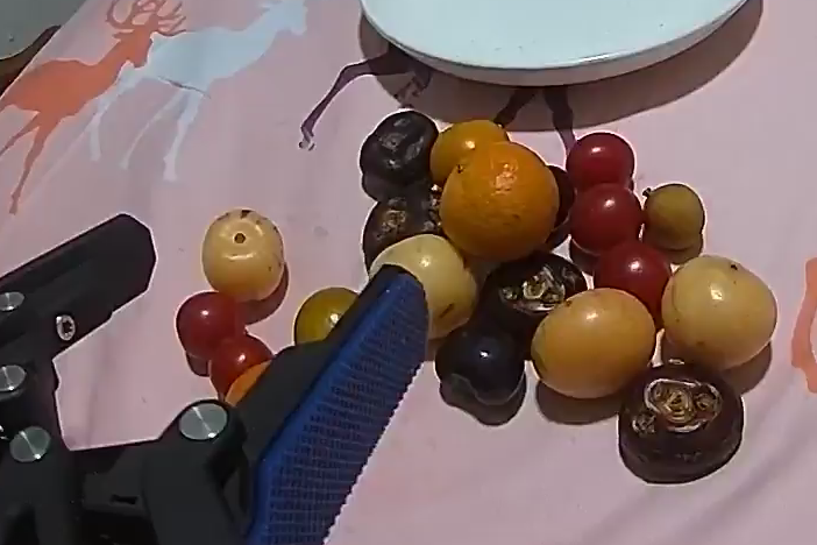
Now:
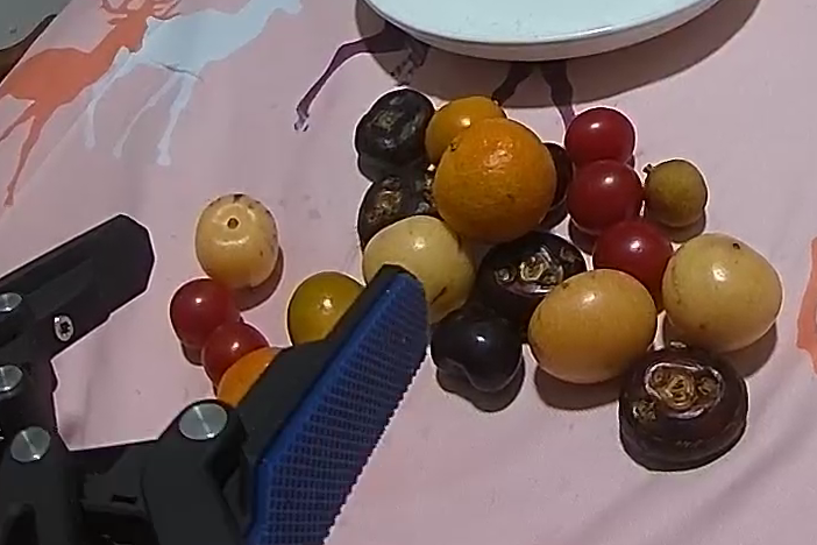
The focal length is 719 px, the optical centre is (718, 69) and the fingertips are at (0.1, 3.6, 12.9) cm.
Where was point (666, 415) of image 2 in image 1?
[665, 429]
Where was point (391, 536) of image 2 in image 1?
[395, 543]
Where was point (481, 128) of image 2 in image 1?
[486, 151]
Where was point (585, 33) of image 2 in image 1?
[586, 59]
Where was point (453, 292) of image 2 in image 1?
[458, 310]
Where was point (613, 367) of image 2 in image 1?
[614, 383]
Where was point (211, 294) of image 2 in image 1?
[217, 306]
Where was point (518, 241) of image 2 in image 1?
[521, 260]
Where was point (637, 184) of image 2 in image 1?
[637, 207]
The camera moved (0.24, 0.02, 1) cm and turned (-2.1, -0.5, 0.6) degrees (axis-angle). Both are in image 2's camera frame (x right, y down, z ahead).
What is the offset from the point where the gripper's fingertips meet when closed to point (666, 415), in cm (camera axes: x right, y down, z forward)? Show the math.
Same point in image 1: (665, 429)
Lens distortion: too large to triangulate
Estimated depth ≈ 20.6 cm
Right of the camera ≈ -1.6 cm
Down from the camera ≈ 10.8 cm
Offset = (right, down, depth) - fingertips = (-1.6, 10.8, 20.6) - (0.1, 3.6, 12.9) = (-1.7, 7.2, 7.7) cm
Between the fingers? no
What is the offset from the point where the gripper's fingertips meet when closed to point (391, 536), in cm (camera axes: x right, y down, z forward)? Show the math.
Same point in image 1: (395, 543)
Lens distortion: too large to triangulate
Estimated depth ≈ 17.8 cm
Right of the camera ≈ -10.5 cm
Down from the camera ≈ 15.1 cm
Offset = (right, down, depth) - fingertips = (-10.5, 15.1, 17.8) - (0.1, 3.6, 12.9) = (-10.6, 11.5, 4.9) cm
Between the fingers? no
